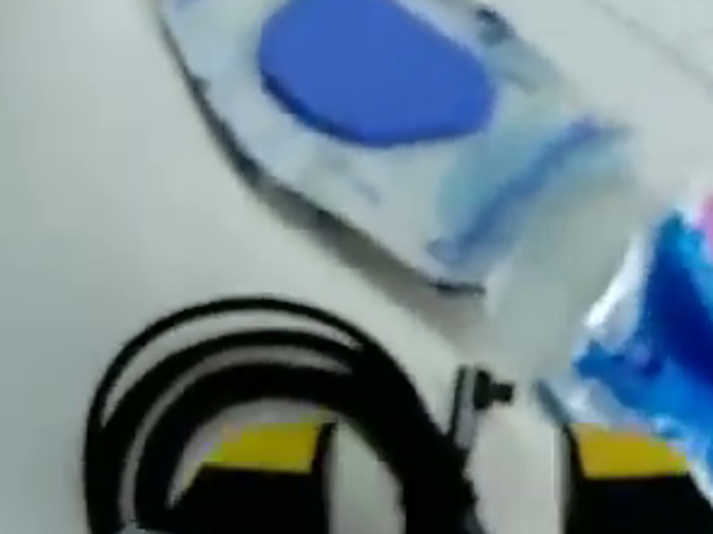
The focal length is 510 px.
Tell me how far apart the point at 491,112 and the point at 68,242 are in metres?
0.166

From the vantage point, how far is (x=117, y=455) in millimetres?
135

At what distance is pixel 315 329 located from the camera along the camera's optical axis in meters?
0.157

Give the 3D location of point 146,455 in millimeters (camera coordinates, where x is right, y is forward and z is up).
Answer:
(-62, 134, -55)

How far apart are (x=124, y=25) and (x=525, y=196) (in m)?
0.215

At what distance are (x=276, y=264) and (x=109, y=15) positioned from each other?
0.181 m

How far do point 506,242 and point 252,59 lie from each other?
0.432ft

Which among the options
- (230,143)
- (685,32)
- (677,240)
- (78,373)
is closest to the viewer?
(677,240)

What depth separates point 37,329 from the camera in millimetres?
160

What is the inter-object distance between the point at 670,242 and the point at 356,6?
0.530ft

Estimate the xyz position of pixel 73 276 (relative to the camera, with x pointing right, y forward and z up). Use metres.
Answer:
(-0.104, 0.168, -0.007)

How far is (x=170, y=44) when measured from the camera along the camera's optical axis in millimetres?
216

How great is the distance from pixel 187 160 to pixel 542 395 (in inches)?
5.88

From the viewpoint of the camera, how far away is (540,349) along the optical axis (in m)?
0.151

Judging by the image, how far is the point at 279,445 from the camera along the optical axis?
102 mm

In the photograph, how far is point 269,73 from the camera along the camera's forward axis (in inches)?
7.35

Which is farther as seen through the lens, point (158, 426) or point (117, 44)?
point (117, 44)

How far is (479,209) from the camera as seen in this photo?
6.06 inches

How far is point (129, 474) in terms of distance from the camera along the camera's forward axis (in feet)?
0.448

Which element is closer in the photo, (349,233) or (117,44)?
(349,233)

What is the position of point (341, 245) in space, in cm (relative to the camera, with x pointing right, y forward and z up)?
(-0.5, 16.9, 0.7)

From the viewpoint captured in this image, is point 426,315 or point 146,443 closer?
point 146,443

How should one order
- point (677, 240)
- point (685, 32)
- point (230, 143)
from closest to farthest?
point (677, 240) < point (230, 143) < point (685, 32)
